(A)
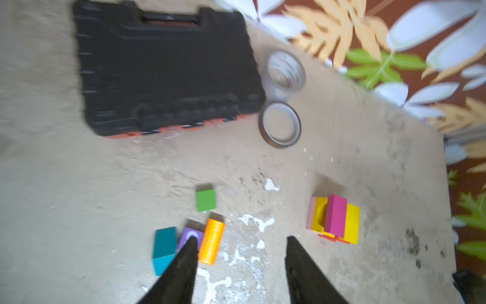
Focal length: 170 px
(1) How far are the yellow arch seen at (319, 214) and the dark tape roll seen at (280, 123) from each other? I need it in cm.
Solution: 18.2
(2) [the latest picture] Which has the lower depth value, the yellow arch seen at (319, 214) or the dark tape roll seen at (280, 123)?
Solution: yellow arch
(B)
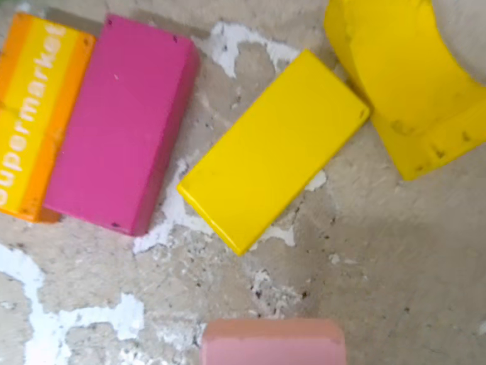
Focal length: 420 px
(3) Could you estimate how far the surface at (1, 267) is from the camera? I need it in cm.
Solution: 14.6
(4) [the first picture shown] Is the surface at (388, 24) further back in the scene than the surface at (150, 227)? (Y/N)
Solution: Y
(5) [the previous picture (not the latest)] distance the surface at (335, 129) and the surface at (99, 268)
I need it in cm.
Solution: 49.0
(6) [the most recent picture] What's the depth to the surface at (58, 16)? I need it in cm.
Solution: 15.5
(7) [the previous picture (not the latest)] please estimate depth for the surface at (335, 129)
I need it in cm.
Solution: 41.0
